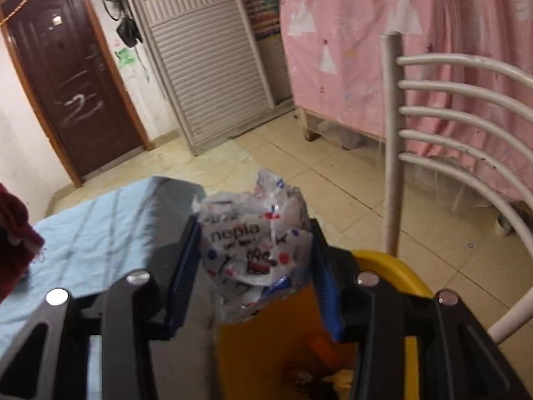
Tell me the distance from the viewpoint to the yellow bin.
Answer:
30.8cm.
Grasp planning: width of the white plastic wrapper at pixel (256, 237)?
Answer:
4.4cm.
